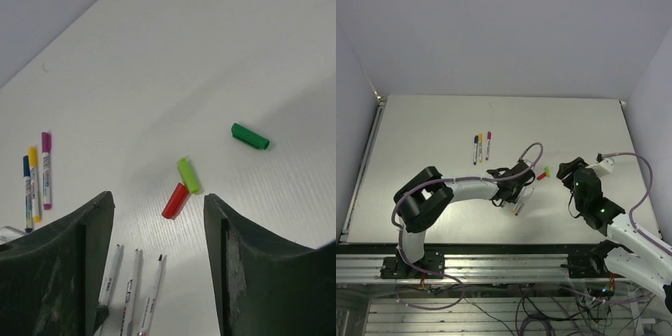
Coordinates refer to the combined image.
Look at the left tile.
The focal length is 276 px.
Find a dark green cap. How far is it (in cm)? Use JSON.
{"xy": [250, 136], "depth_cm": 27.7}
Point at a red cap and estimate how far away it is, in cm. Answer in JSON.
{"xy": [175, 201], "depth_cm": 30.4}
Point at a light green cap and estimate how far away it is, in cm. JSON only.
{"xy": [187, 175], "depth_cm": 30.4}
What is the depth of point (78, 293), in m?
0.10
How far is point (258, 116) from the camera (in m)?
0.29
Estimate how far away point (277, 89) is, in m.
0.28
